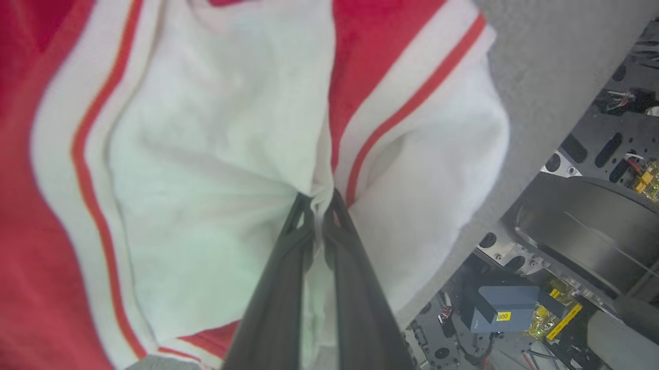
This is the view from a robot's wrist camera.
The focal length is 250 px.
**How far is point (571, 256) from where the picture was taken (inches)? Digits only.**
10.2

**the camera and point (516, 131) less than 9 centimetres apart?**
no

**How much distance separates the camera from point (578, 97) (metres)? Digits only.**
0.135

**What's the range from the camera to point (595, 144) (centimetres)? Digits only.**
33.3

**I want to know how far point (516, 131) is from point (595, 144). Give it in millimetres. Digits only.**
337

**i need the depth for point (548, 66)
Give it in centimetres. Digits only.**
12.4

